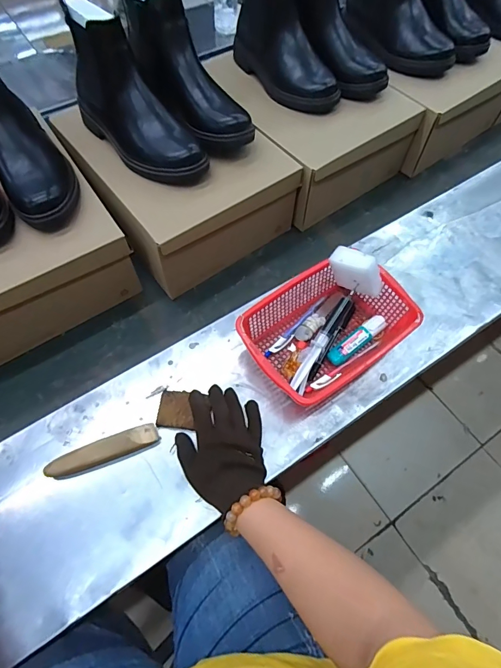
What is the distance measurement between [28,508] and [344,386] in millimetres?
423

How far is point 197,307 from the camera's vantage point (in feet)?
2.07

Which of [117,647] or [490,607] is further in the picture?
[490,607]

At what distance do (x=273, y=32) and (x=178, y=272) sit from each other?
1.389 feet

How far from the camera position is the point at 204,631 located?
1.442 ft

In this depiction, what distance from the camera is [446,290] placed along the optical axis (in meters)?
0.62

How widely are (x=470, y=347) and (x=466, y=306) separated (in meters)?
0.91

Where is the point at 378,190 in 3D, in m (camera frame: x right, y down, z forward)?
(0.247, -0.277, 0.758)

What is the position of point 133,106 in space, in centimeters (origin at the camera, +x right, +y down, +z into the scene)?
(-15.9, -31.0, 53.5)

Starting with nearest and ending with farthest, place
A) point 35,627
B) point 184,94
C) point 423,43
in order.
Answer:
point 35,627
point 184,94
point 423,43

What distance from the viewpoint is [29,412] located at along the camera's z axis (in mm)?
547

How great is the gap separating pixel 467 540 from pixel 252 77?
1.31m

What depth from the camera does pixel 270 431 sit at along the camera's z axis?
51.3 cm

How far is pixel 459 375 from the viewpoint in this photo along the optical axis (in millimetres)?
1371

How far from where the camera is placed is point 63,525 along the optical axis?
45.8 cm

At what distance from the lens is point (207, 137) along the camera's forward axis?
1.801 feet

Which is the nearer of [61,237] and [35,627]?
[35,627]

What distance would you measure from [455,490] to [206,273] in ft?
3.56

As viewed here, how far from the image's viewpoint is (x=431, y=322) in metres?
0.60

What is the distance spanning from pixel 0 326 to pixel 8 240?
0.12m

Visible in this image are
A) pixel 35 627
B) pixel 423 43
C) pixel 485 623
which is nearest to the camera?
pixel 35 627

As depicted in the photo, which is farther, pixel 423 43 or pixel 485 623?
pixel 485 623

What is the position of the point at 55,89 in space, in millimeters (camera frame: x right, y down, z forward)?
(-460, -577, 926)
